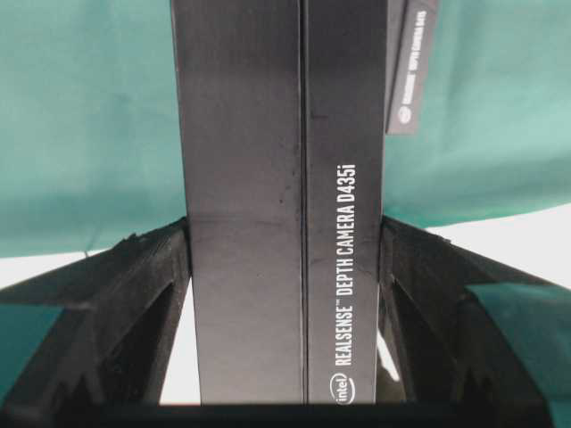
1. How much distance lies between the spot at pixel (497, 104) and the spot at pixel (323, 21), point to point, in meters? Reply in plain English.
Around 0.397 metres, point to point.
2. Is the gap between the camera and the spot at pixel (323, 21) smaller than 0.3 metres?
yep
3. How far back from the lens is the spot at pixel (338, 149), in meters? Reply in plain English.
Close to 0.148 metres.
